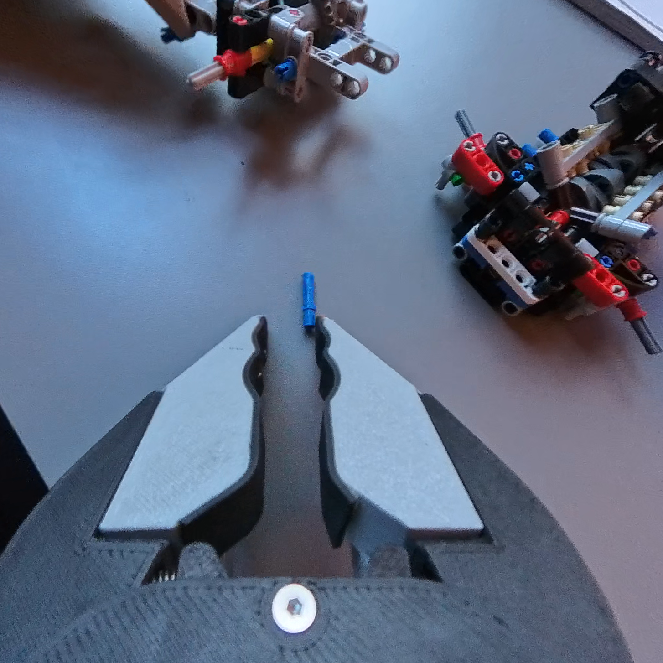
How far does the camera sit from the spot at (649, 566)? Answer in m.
0.154 meters
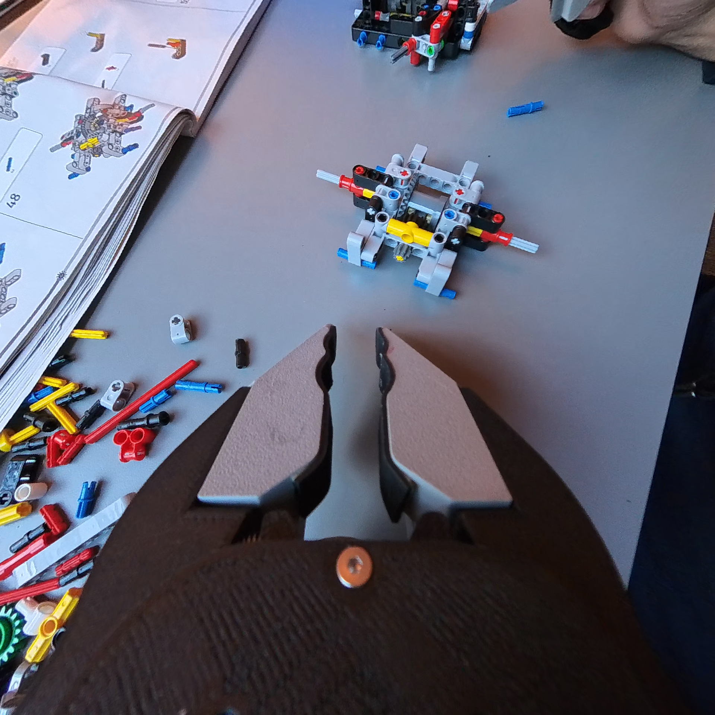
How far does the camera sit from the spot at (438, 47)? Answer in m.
0.213 meters
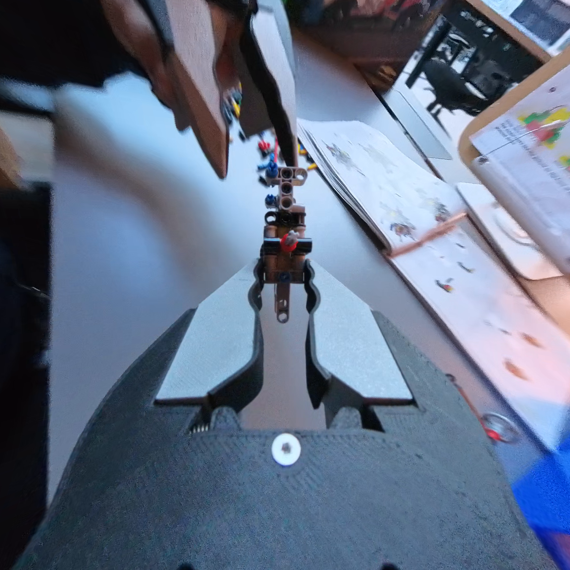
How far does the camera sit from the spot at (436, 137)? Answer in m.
0.571 meters
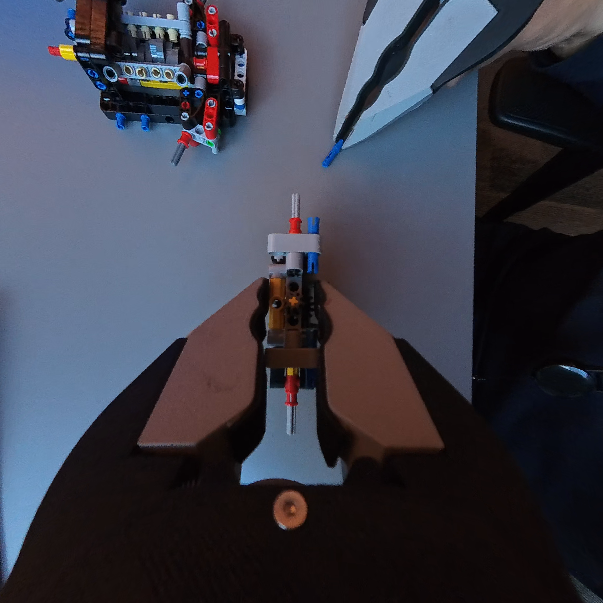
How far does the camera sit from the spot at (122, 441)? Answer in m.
0.062 meters
